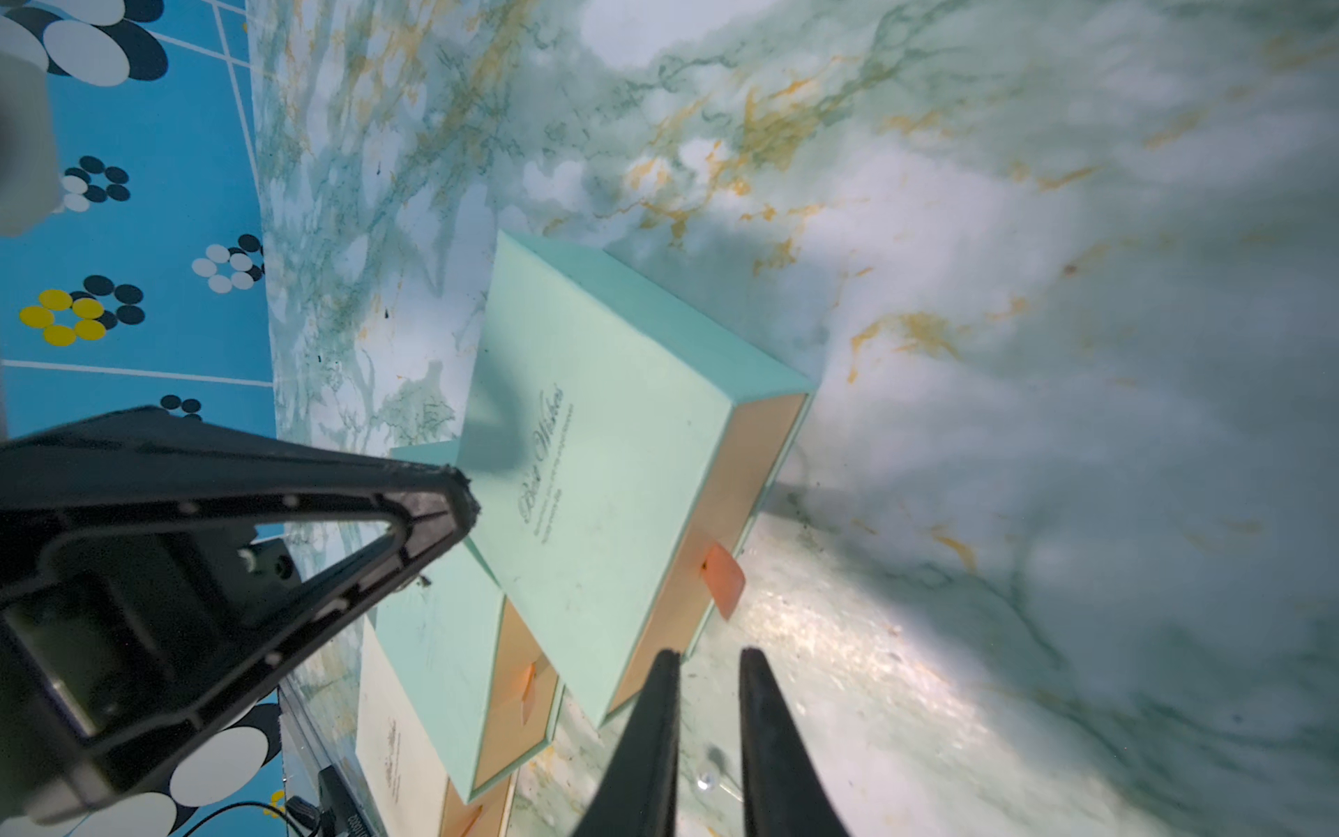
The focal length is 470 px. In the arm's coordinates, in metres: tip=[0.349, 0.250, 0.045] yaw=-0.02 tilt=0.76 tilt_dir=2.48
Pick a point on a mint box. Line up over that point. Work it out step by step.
Mint box: pixel (634, 420)
Where the gripper would land: (776, 614)
Gap right in the picture: about -0.016 m
Gap up in the picture: about 0.049 m
Picture right, in the arm's axes = (cos(yaw), sin(yaw)) = (cos(-0.02), sin(-0.02)) = (1.000, -0.020)
Picture up, in the arm's axes = (-sin(yaw), cos(yaw)) = (0.020, 1.000)
Move = gap right * picture right + gap up * picture up = -0.016 * (1.000, -0.020) + 0.049 * (0.020, 1.000) = (-0.015, 0.049) m
Target = tip + move = (0.349, 0.250) + (-0.015, 0.049) = (0.334, 0.299) m
Length of the move = sqrt((-0.015)^2 + 0.049^2) = 0.051 m
Lined up before the move (within 0.02 m)? 0.051 >= 0.02, so no
